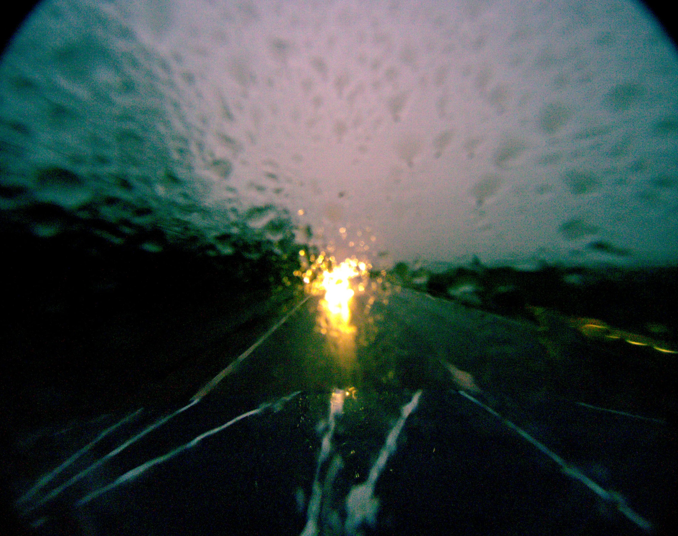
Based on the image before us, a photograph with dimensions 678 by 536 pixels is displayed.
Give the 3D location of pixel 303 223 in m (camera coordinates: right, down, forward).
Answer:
(-6.25, -7.86, 39.83)

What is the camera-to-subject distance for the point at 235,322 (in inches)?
350

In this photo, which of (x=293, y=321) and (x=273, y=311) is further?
(x=273, y=311)

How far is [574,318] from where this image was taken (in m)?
11.3

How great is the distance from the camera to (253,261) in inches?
819

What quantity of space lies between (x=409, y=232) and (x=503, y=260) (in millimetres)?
898

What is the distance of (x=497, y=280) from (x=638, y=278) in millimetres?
20391

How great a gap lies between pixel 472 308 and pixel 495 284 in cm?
2429

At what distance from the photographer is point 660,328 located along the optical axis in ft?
31.7

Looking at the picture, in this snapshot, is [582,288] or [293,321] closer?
[293,321]

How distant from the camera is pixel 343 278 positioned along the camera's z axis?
29639 millimetres

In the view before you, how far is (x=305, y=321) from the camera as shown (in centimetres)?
771

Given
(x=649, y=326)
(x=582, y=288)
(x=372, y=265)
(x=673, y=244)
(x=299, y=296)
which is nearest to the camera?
(x=673, y=244)

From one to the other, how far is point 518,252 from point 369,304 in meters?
8.77

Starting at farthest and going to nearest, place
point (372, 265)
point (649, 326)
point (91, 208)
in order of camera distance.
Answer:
point (649, 326) > point (91, 208) > point (372, 265)

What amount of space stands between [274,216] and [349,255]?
114ft

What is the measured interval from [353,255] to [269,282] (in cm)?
2529

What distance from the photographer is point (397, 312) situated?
29.2ft

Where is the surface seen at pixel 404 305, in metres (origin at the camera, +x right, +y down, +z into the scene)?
(2.87, 1.55, 10.62)

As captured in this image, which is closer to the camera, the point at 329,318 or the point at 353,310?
the point at 329,318

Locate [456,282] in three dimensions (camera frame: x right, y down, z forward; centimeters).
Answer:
(1699, 175, 3473)

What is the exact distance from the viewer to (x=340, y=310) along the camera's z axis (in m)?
9.48

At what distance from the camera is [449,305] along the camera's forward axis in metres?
11.1
